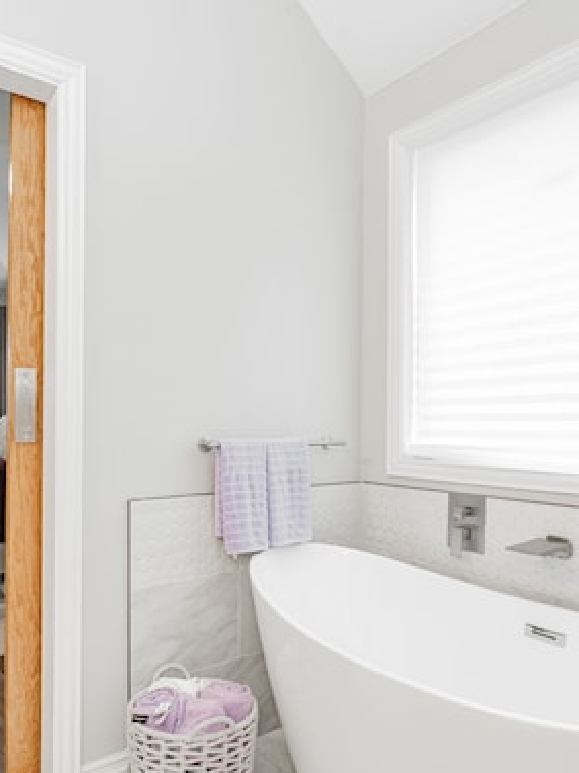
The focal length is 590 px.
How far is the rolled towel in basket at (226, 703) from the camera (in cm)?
164.7
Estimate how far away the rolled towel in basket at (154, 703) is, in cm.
159.9
